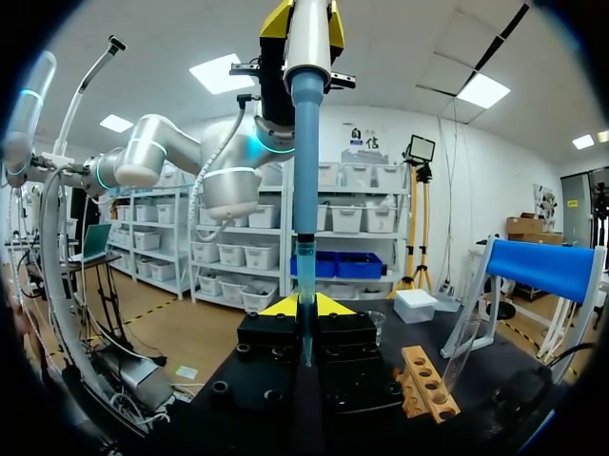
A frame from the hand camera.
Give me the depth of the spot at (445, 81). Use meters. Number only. 1.415
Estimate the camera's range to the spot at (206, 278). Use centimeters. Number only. 208.3
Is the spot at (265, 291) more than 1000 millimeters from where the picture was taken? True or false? true
